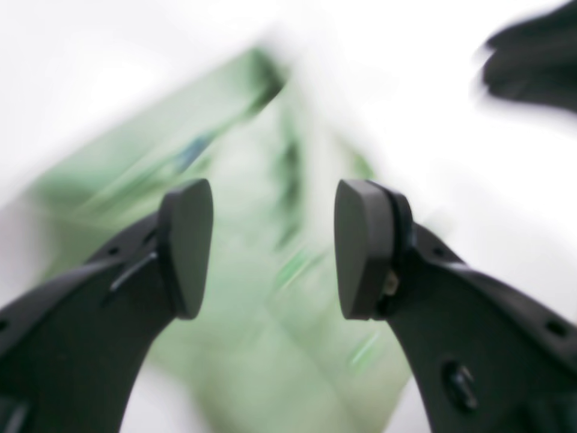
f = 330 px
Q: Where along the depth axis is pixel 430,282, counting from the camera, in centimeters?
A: That's 7.7 centimeters.
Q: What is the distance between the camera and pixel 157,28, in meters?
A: 0.208 meters or so.
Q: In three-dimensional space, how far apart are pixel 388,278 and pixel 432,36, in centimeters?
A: About 29.9 centimeters apart.
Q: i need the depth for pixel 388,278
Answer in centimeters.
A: The depth is 8.7 centimeters.
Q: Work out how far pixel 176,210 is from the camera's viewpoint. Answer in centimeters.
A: Close to 8.7 centimeters.
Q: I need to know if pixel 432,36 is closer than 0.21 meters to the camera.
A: No.
